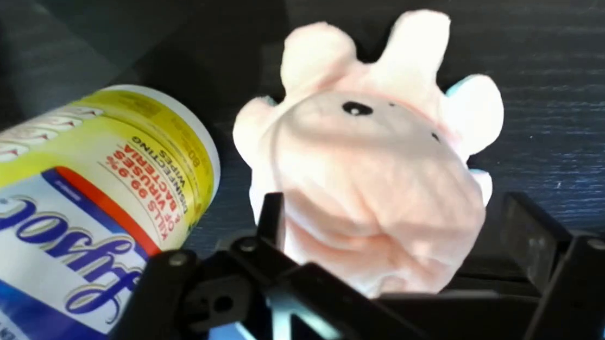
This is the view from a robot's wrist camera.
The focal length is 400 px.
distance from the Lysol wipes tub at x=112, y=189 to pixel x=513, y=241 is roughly 166mm
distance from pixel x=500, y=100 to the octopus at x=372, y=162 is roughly 103mm
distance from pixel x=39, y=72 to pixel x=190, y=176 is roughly 133mm
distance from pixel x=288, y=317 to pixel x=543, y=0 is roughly 216mm
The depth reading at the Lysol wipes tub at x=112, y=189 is 177mm.
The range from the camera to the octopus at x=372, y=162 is 160mm.
